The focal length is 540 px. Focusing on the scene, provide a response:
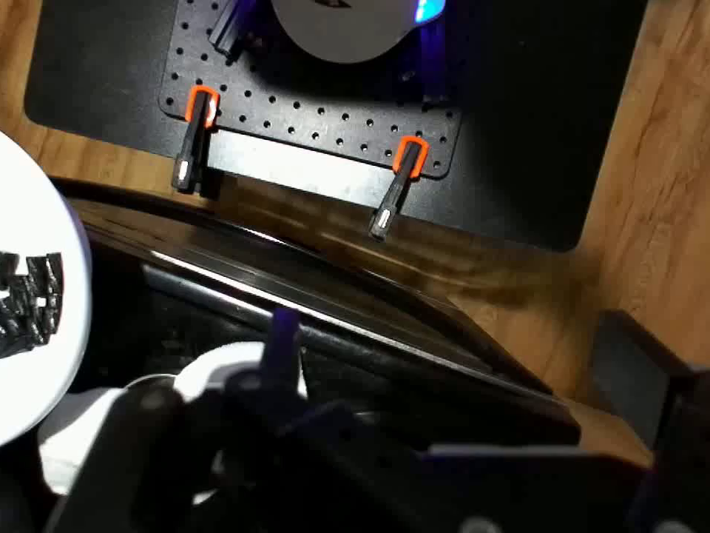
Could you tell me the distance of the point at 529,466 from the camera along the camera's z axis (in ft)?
0.31

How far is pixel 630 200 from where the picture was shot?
140.5 centimetres

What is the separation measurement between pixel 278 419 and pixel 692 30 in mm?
1643

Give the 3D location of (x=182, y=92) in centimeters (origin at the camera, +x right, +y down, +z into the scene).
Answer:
(-16.9, -16.9, 52.7)

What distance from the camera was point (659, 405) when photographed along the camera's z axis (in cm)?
12.9

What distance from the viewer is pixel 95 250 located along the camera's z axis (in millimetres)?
514

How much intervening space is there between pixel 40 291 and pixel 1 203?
85 millimetres

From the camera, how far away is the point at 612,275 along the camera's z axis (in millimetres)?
1426

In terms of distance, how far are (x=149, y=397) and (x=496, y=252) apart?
1363mm

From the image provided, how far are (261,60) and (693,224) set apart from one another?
4.308ft

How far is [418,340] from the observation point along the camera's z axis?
1.971 feet

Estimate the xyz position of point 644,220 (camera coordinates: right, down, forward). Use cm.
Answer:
(74.2, -11.7, 141.1)

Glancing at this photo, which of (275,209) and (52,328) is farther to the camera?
(275,209)

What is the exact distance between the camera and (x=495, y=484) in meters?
0.09

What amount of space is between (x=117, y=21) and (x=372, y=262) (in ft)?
3.13

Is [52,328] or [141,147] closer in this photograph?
[52,328]

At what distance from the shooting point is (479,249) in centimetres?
140.2

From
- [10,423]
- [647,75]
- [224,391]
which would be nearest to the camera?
[224,391]

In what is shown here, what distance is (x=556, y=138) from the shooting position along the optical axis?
525 millimetres

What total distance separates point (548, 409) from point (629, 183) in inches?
40.76

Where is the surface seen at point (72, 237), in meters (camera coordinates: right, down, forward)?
(-0.208, -0.022, 0.395)

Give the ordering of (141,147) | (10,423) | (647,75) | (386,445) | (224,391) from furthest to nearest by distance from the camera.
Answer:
(647,75) → (141,147) → (10,423) → (224,391) → (386,445)

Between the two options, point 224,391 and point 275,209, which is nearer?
point 224,391
